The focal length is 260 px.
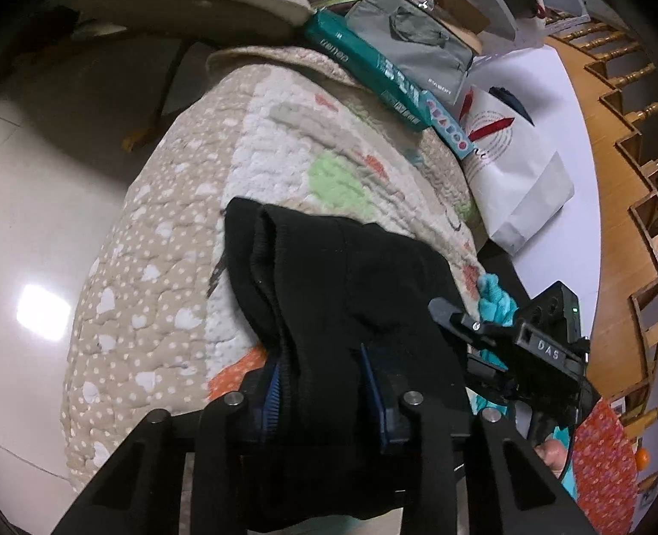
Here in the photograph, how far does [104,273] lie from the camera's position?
0.124 metres

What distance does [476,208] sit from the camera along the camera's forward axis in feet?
2.189

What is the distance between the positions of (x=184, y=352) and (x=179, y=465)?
6.9 centimetres

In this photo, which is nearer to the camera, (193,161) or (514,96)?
(193,161)

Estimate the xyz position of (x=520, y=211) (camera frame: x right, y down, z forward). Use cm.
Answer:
(51.7, -15.7, 56.1)

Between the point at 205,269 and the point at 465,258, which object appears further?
the point at 465,258

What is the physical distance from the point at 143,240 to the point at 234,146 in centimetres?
10.8

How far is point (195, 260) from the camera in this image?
0.460 feet

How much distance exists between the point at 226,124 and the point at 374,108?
0.364 m

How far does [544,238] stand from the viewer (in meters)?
0.675

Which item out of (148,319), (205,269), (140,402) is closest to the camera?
(140,402)

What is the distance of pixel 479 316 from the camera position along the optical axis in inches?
18.30

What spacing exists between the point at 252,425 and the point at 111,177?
23.07 inches

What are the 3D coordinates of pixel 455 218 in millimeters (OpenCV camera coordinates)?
(302, -120, 571)

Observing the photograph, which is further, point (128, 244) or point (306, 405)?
point (128, 244)

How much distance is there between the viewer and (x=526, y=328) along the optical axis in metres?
0.130

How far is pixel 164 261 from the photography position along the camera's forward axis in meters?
0.134

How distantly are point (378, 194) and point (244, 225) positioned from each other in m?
0.208

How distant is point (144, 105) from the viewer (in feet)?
1.471

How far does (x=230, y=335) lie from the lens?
0.132 m

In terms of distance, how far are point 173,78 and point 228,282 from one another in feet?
1.732

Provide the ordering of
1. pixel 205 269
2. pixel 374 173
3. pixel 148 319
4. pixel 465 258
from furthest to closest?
pixel 465 258
pixel 374 173
pixel 205 269
pixel 148 319

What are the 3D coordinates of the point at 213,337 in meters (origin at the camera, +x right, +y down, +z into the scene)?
(-0.061, 0.036, 0.126)
